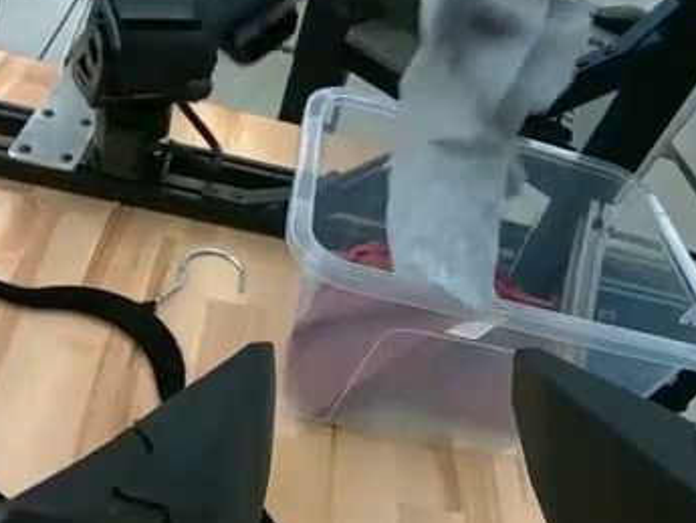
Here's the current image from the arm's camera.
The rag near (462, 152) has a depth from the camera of 31.2 centimeters.
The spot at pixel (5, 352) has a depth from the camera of 39.4 centimeters.
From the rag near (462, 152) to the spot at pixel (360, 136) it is 15.4 centimeters.
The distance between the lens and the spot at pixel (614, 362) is 35.5 centimeters.
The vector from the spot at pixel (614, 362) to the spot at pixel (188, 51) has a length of 32.9 centimeters.
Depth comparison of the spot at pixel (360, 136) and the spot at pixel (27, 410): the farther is the spot at pixel (360, 136).
